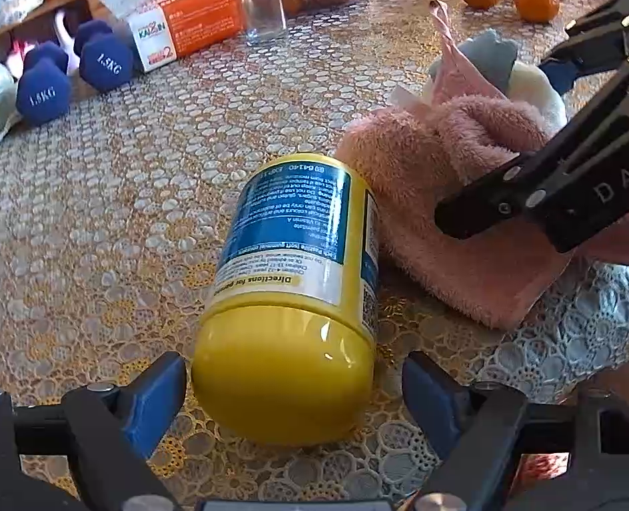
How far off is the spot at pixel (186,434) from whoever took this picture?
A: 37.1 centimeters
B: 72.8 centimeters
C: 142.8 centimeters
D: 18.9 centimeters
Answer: D
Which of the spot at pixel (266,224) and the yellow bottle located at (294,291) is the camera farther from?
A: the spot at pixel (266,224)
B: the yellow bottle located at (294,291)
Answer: A
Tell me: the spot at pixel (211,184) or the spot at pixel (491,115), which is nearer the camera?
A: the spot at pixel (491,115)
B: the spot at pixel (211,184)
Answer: A
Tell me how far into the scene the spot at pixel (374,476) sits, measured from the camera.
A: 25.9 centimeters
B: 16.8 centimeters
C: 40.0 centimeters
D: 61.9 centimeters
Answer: B
